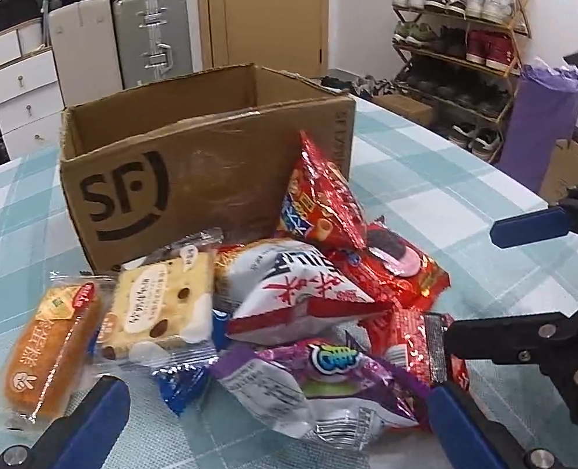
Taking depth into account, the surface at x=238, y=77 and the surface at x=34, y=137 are 1.684 m apart.
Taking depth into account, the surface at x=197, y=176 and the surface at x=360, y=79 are 2.415 m apart.
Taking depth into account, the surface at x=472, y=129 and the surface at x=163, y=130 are 1.713 m apart.
